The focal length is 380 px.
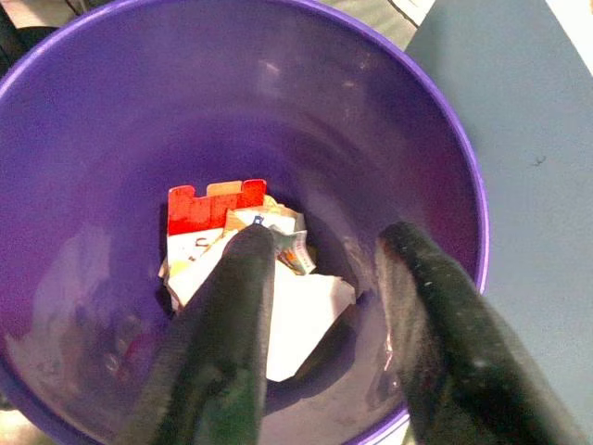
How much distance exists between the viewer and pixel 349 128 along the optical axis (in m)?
0.304

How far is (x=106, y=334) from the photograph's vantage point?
287mm

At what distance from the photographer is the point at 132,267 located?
36.0cm

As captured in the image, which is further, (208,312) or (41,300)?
(41,300)

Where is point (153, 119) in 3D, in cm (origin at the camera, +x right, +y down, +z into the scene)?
(-11.2, -7.8, 29.1)

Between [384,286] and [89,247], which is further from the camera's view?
[89,247]

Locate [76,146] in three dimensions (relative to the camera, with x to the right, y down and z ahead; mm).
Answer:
(-148, -48, 251)

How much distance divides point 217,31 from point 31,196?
0.156m

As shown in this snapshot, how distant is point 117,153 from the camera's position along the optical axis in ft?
0.942

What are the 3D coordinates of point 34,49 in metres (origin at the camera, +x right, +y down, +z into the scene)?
(-0.140, -0.090, 0.199)

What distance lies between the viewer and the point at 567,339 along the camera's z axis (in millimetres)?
231

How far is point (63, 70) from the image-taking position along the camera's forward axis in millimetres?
214

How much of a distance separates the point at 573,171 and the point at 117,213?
332 mm

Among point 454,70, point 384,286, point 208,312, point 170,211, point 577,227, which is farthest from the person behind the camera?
point 170,211

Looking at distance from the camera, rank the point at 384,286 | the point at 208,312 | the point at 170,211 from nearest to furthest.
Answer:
the point at 208,312 < the point at 384,286 < the point at 170,211

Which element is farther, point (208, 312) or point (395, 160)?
point (395, 160)

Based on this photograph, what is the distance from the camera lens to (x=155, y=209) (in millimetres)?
368

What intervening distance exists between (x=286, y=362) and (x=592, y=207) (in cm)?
24.5

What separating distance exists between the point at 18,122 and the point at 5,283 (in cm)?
8.6

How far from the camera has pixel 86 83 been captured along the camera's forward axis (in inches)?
9.07

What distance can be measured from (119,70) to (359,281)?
0.853 ft

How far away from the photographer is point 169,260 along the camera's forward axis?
390 millimetres

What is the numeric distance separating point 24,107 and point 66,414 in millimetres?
160
